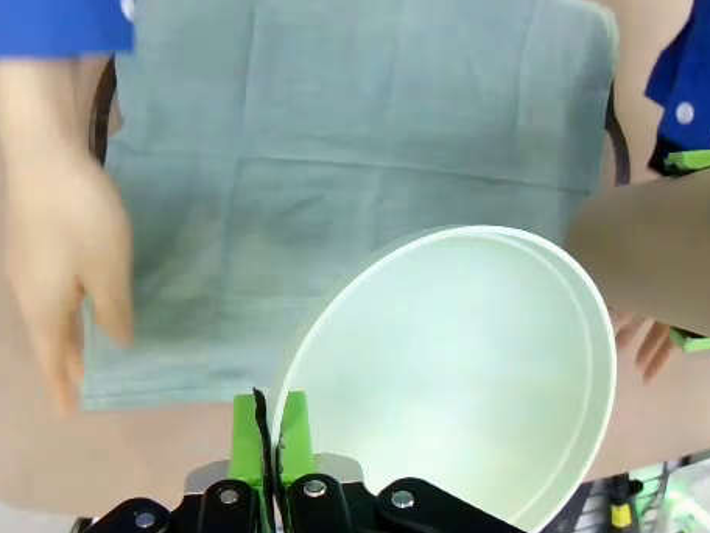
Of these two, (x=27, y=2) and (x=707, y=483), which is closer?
(x=27, y=2)

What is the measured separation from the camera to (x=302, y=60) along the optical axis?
0.38 m

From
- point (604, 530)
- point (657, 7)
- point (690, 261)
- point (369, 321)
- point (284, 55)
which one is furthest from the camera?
point (604, 530)

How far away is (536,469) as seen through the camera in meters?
0.19

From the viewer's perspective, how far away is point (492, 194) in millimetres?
438

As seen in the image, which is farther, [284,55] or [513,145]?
[513,145]

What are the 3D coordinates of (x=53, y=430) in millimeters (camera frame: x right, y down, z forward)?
(-228, 129, 378)

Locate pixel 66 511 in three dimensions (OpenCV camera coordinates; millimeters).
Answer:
(-231, 204, 389)

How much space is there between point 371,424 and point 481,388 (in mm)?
41

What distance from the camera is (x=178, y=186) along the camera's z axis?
371 mm

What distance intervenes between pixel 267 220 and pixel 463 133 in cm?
16.5

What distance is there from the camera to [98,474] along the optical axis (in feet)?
1.29

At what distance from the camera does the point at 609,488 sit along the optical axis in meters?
0.71

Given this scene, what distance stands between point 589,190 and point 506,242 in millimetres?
338

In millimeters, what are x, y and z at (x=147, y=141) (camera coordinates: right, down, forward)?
(-140, -84, 358)

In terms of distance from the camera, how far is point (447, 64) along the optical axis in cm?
41.1

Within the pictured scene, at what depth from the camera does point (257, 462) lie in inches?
4.58

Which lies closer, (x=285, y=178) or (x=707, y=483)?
(x=285, y=178)

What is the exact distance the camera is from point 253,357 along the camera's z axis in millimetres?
398

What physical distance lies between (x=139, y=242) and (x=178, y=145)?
0.07m

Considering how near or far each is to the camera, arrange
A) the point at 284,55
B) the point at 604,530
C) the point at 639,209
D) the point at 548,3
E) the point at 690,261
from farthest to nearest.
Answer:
the point at 604,530 → the point at 548,3 → the point at 284,55 → the point at 639,209 → the point at 690,261

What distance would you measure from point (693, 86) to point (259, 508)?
0.28m

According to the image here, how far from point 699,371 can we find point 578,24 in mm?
405
